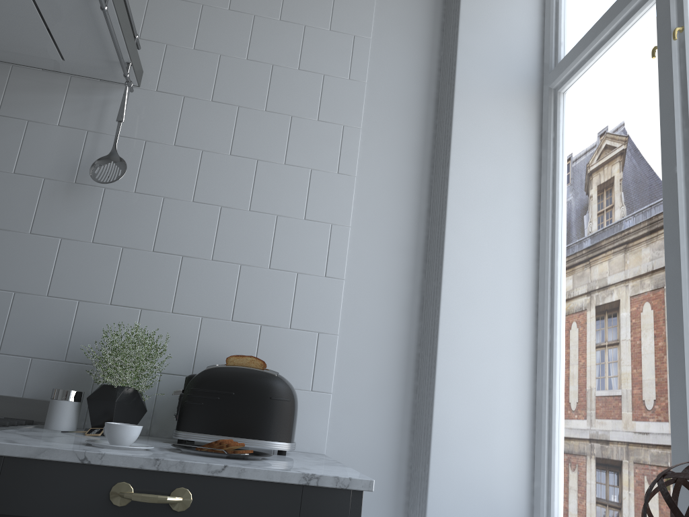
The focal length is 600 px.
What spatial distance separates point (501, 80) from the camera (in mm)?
1948

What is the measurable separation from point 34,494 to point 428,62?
1.68 metres

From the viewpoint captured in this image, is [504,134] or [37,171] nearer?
[37,171]

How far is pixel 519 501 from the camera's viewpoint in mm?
1624

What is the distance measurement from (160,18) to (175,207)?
0.63m

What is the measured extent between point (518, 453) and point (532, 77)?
1.19 m

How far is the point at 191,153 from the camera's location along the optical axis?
1.80 meters

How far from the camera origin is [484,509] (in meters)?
1.60

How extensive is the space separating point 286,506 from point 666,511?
0.76 metres

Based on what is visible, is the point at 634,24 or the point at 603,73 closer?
the point at 634,24

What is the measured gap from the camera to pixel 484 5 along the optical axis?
2009 millimetres

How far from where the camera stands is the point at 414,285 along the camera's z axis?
182 cm

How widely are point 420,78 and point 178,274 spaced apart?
3.34ft

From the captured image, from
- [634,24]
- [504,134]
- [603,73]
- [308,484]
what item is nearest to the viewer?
[308,484]

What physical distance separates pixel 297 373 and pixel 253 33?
1.09 metres

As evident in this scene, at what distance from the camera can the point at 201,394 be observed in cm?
142

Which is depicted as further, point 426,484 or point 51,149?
point 51,149

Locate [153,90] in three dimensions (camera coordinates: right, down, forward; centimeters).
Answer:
(-58, -51, 183)

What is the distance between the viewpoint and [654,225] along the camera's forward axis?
1.36m

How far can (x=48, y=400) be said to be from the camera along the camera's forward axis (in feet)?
5.13

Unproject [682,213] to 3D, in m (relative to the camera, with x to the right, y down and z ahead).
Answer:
(0.69, -0.09, 1.22)

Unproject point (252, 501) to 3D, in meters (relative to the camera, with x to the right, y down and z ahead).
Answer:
(-0.16, 0.41, 1.02)

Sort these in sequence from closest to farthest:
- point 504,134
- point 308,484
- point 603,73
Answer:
point 308,484
point 603,73
point 504,134
